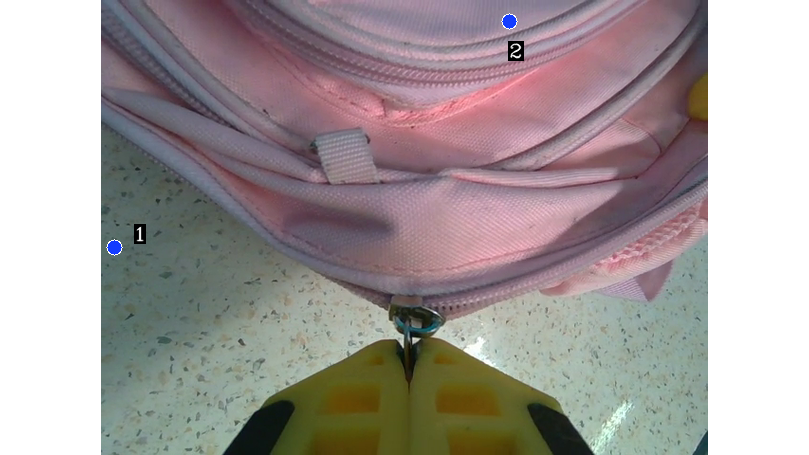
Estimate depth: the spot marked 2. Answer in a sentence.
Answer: The spot marked 2 sits 9.4 centimetres from the camera.
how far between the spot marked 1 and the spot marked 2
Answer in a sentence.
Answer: The direct distance between the spot marked 1 and the spot marked 2 works out to 16.6 centimetres.
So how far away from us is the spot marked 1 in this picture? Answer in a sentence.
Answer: The distance between the lens and the spot marked 1 is 14.8 centimetres.
